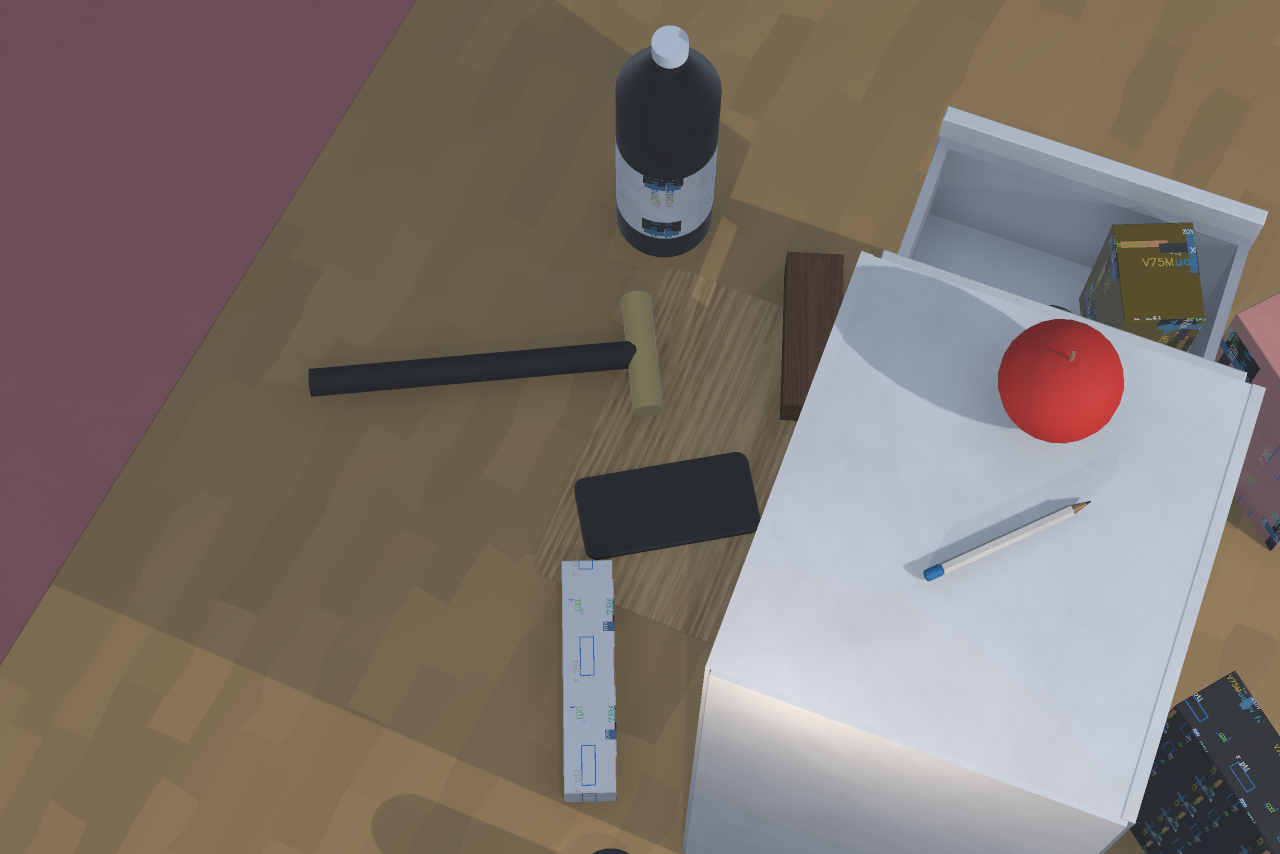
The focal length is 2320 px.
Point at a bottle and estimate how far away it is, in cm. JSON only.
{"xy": [666, 145], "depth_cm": 191.4}
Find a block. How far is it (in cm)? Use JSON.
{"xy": [807, 322], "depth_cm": 205.3}
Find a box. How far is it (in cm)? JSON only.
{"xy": [1148, 283], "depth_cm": 163.2}
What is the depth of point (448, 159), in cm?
215.3
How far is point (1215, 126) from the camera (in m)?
2.17
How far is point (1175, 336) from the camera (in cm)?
165.1
